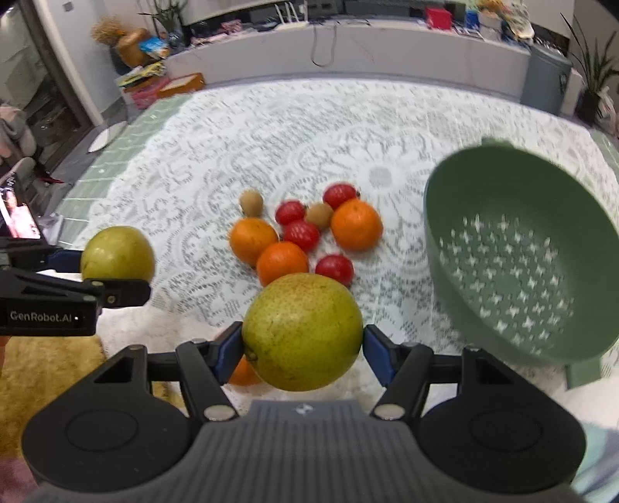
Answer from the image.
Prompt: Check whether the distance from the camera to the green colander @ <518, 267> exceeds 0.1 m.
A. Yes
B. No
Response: A

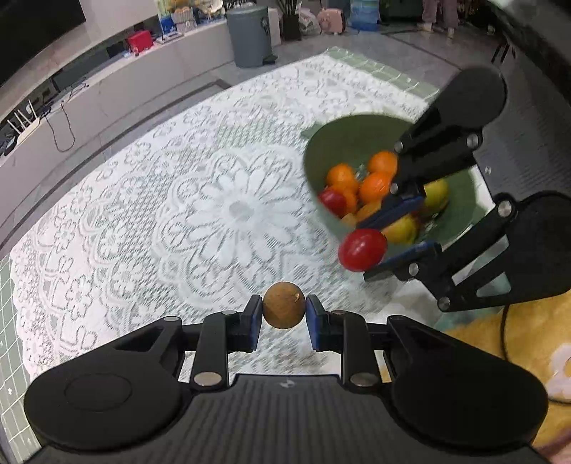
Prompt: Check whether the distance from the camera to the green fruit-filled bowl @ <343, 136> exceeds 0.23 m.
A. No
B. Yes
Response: B

